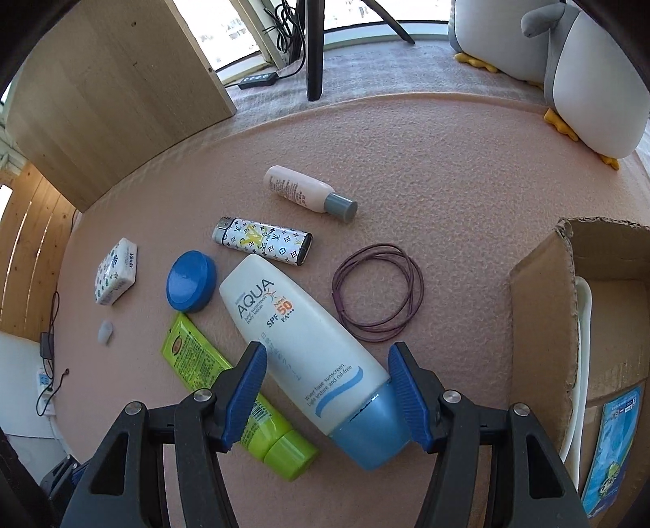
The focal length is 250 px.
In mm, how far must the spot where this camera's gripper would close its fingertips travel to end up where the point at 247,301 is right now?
54

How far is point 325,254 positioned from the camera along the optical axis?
16.0cm

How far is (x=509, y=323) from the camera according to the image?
11.5cm

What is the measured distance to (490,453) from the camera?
3.76 inches

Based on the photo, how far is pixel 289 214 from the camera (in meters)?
0.177

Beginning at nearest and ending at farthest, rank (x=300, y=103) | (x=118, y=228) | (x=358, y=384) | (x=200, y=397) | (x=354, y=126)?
(x=200, y=397)
(x=358, y=384)
(x=354, y=126)
(x=300, y=103)
(x=118, y=228)

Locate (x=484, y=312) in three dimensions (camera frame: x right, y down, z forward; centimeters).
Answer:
(8.9, 1.7, 12.1)

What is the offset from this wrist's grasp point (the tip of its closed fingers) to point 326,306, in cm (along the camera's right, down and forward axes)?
(-0.1, -2.2, 2.1)

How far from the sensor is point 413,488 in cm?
10.3

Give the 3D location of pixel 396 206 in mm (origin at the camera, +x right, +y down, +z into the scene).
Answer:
(46, -49, 154)

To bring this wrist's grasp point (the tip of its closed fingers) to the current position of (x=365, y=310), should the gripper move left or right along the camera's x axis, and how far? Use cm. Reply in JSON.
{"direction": "right", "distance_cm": 2.1}

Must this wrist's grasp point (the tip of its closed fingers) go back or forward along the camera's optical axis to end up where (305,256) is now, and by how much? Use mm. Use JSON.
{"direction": "forward", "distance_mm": 31}

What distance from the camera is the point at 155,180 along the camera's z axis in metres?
0.271

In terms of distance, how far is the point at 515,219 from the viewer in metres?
0.127

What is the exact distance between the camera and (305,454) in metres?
0.109

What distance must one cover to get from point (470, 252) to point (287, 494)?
0.196 m

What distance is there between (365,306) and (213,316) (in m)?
0.111

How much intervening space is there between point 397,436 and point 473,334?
0.069 metres

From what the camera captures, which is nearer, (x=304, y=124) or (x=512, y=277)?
(x=512, y=277)

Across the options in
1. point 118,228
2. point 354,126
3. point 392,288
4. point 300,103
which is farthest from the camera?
point 118,228

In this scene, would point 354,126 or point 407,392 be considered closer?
point 407,392

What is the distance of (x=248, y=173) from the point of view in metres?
0.205

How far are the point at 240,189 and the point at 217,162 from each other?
67mm

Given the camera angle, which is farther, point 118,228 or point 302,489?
point 118,228

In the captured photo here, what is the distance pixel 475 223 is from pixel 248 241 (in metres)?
0.152

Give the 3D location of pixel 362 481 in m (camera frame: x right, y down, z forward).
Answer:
(0.022, 0.119, 0.113)

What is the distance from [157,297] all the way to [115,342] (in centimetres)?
10.4
